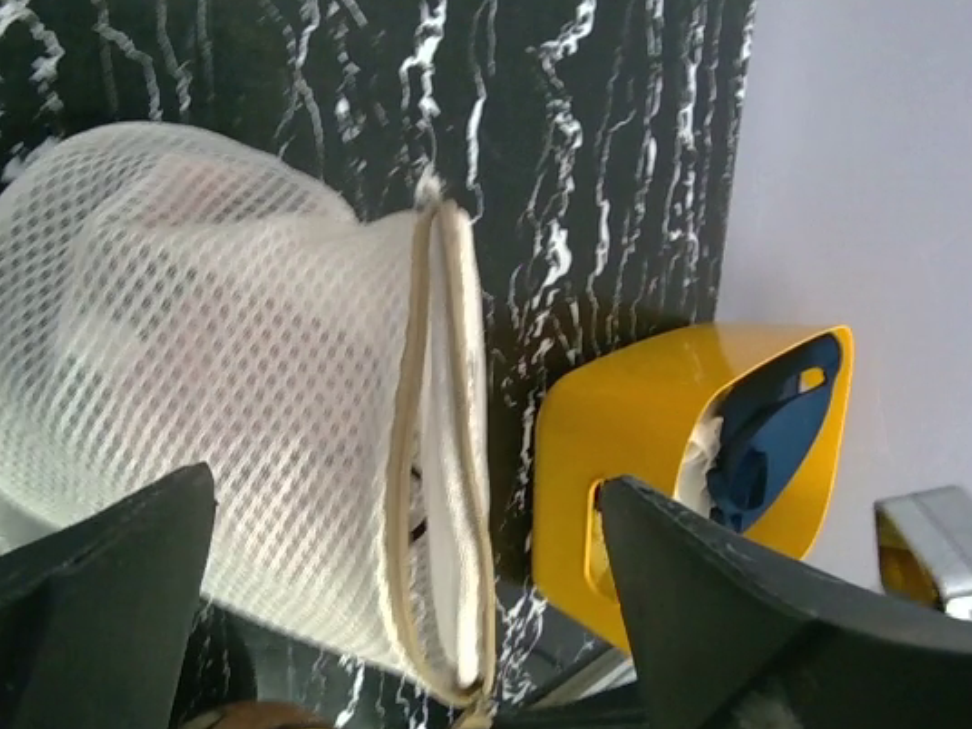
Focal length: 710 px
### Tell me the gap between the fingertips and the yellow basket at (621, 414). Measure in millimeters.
~312 millimetres

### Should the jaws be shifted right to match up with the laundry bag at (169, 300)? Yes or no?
no

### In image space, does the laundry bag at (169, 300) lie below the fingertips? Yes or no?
no

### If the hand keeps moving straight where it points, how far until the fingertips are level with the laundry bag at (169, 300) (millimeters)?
~63 millimetres

